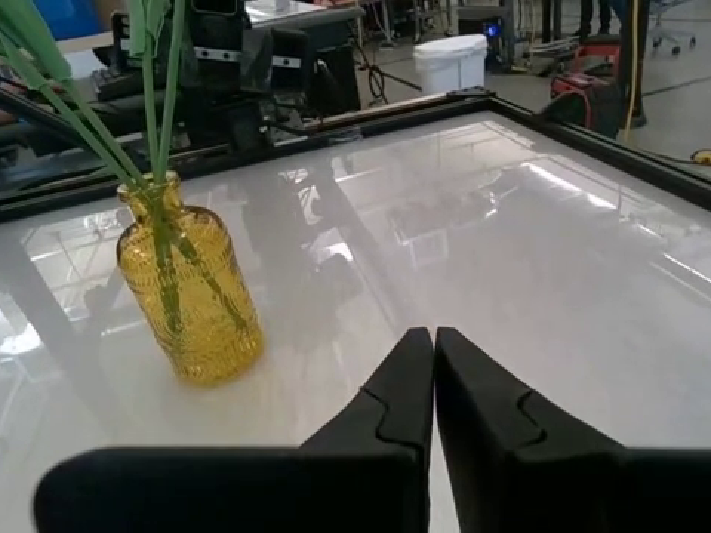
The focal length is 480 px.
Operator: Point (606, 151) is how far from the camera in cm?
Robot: 48.2
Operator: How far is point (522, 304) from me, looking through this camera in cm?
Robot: 31.0
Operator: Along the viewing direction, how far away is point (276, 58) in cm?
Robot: 51.8
